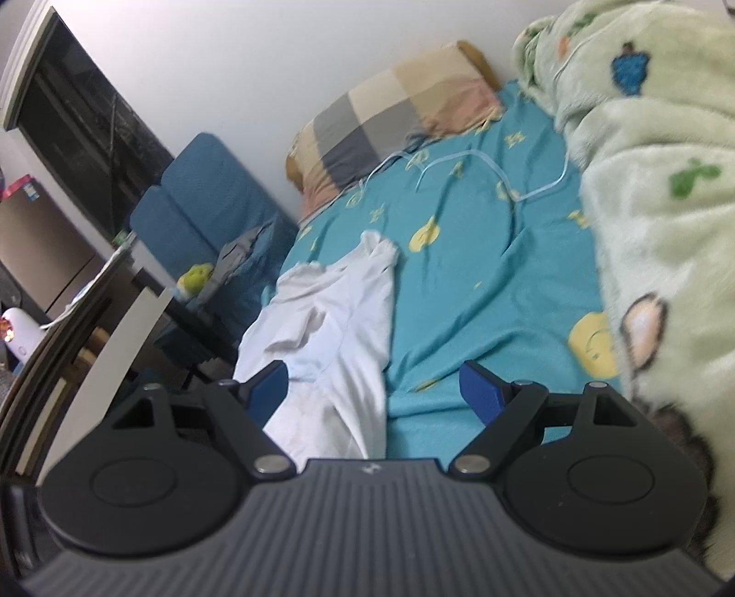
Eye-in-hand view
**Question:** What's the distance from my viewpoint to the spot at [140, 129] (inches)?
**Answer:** 51.6 inches.

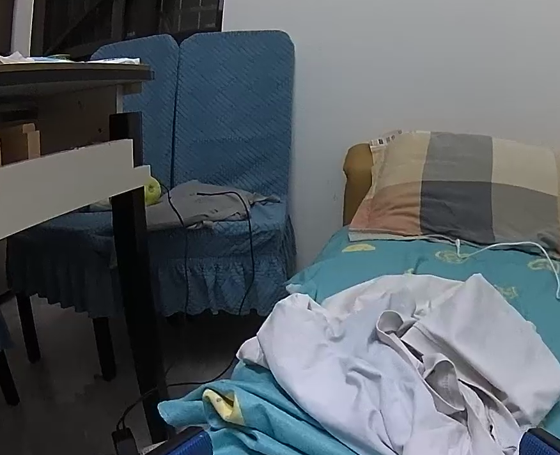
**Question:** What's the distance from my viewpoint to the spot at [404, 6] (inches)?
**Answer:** 51.4 inches.

